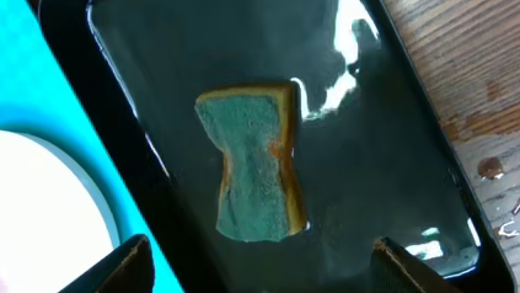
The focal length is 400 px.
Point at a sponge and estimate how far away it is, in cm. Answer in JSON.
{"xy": [257, 163], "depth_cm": 23.6}
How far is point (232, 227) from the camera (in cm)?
24.8
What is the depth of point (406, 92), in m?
0.22
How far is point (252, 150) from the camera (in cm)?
23.4
